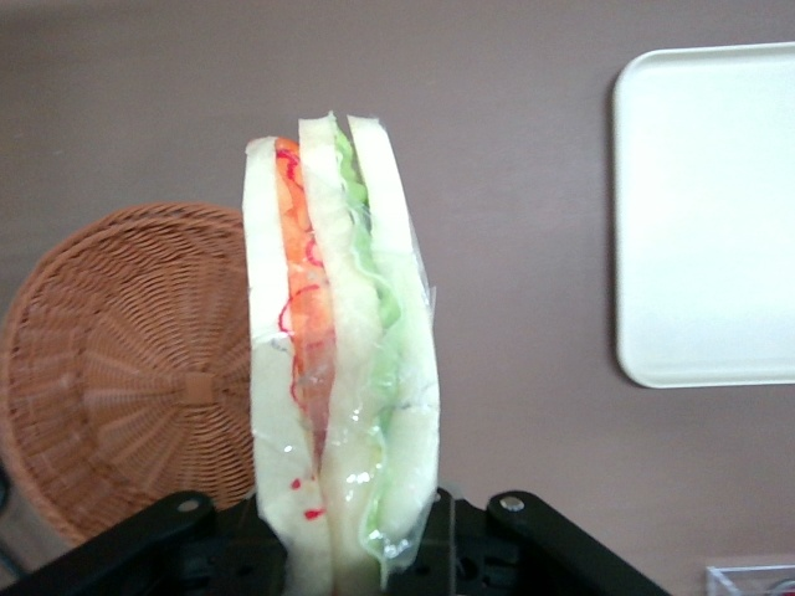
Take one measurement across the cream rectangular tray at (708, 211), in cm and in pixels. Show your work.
Real size ≈ 26.9 cm
Opposite edges: (703, 49), (703, 386)
Apparent size = 386 − 49 = 337 px
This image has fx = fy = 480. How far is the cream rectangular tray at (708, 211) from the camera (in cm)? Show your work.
Distance from the camera = focal length × real size / apparent size = 480 × 26.9 / 337 = 38.3 cm
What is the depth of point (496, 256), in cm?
39.6
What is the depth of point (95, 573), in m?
0.09
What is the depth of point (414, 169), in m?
0.39
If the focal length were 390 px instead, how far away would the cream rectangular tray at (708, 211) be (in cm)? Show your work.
Distance from the camera = focal length × real size / apparent size = 390 × 26.9 / 337 = 31.1 cm
